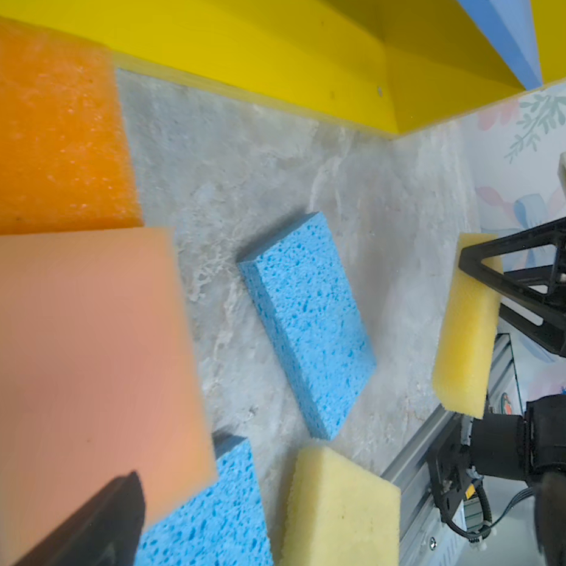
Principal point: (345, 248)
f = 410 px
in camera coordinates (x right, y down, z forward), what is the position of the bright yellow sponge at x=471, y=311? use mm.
93, 32, 284
